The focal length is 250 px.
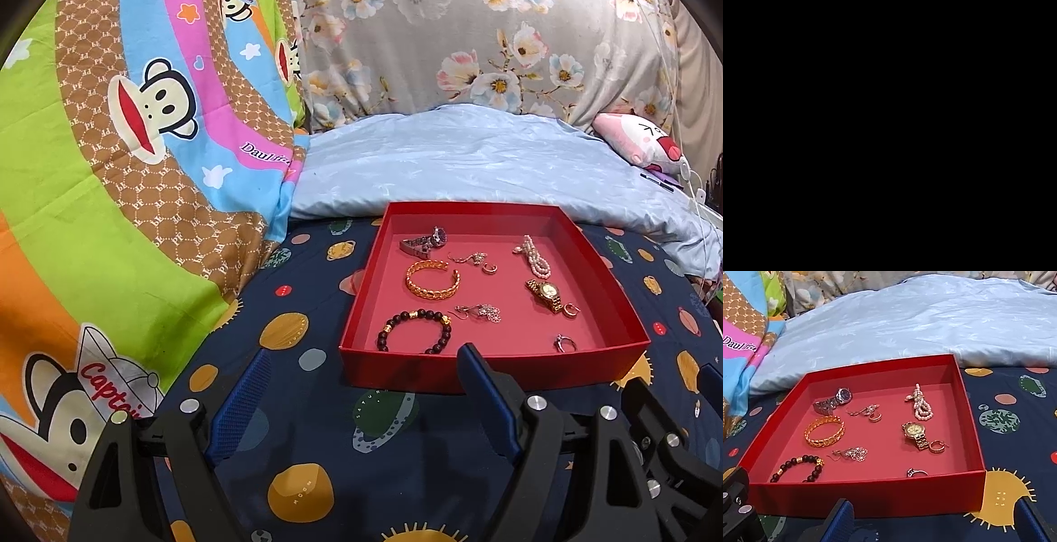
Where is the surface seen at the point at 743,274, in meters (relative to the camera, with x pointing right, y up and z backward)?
(-0.501, 0.447, -0.659)

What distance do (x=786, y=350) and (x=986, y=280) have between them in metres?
0.911

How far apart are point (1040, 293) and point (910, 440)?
1027mm

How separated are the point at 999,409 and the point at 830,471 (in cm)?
22.4

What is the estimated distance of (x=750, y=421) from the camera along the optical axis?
427 millimetres

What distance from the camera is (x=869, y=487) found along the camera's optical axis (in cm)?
18.2

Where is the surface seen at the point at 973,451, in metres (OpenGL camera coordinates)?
(0.072, -0.039, -0.210)

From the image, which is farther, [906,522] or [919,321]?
[919,321]

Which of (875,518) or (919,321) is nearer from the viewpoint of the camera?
(875,518)

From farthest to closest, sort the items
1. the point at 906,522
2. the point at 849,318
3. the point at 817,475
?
1. the point at 849,318
2. the point at 817,475
3. the point at 906,522

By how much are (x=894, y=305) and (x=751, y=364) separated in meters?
0.525

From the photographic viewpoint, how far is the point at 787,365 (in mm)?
500

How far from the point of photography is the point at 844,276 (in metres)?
1.093

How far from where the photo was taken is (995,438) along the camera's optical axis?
0.867 ft

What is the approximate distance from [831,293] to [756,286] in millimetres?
498

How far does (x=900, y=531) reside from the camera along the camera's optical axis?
191 mm

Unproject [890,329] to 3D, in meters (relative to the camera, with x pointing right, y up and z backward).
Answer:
(-0.004, 0.179, -0.577)

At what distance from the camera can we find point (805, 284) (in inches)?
43.27

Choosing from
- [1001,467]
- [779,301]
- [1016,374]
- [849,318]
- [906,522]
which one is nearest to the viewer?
[906,522]

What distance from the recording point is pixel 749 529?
9.0 centimetres

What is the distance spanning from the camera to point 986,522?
0.593ft

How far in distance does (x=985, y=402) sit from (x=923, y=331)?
262 mm

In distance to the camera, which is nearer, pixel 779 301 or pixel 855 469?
pixel 855 469
